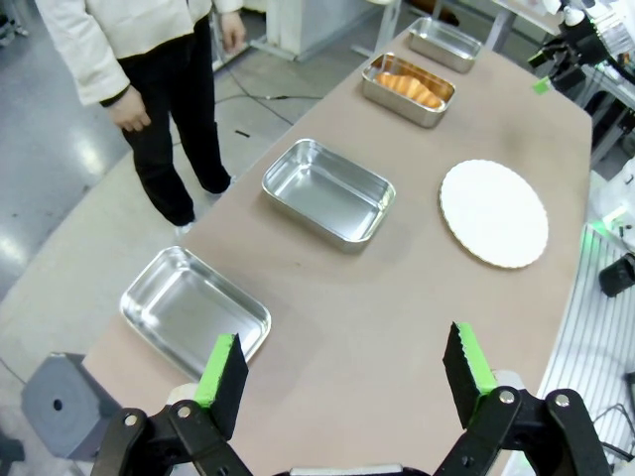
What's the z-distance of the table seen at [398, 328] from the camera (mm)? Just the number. 495
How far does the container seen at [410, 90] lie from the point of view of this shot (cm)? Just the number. 70.2
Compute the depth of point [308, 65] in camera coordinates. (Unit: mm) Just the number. 2119
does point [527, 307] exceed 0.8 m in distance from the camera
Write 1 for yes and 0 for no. 0
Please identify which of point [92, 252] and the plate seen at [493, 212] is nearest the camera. plate seen at [493, 212]
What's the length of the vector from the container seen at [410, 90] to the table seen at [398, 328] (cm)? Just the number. 49.8
